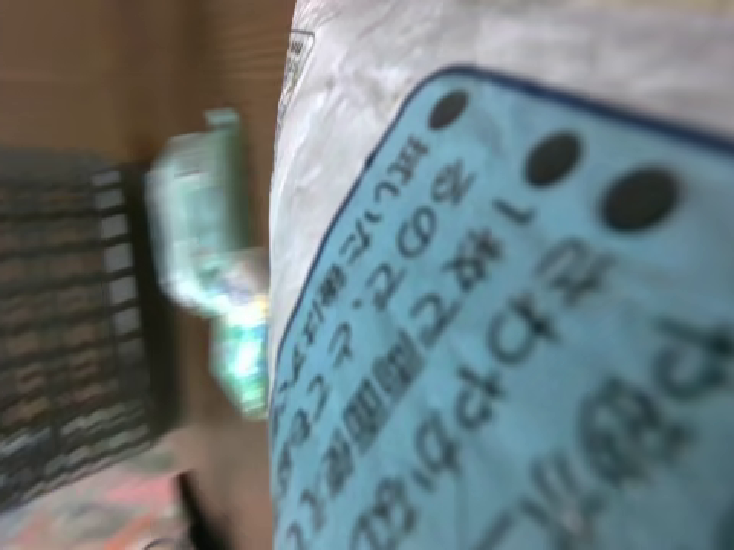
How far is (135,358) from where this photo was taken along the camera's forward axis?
0.569m

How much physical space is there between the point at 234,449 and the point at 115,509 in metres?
0.875

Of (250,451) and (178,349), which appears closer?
(250,451)

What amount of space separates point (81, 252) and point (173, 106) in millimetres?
185

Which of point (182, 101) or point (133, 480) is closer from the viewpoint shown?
point (182, 101)

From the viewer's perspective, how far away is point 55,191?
0.485 meters

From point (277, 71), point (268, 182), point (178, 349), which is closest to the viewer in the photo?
point (277, 71)

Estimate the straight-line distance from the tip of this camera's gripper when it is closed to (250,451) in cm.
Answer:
31.9

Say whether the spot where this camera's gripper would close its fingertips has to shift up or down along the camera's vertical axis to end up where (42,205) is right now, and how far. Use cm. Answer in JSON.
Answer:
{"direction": "up", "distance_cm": 10.0}

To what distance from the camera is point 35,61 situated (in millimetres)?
796

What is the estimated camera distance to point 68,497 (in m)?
1.036

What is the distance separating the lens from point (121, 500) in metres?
1.094

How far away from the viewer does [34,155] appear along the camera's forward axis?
1.688 feet

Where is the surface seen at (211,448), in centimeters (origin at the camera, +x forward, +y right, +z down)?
(50.1, -15.4, 17.3)

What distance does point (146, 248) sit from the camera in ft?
1.781

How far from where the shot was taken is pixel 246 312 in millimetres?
229

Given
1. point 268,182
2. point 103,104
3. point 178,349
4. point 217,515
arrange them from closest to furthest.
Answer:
point 268,182 → point 217,515 → point 178,349 → point 103,104

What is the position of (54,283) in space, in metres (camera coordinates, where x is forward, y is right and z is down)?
(0.496, -0.305, 0.008)

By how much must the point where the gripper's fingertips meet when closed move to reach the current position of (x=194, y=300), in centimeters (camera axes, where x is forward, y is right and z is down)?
(21.2, -10.8, -1.9)

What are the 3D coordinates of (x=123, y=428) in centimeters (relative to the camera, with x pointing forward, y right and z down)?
(59.0, -28.4, 17.9)

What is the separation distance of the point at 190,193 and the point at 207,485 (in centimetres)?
39.4

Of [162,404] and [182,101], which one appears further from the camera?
[162,404]

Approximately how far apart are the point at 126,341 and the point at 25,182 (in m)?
0.187

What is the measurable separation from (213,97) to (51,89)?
26.00 inches

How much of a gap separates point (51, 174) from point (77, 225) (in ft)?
0.182

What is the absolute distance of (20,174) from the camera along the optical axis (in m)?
0.479
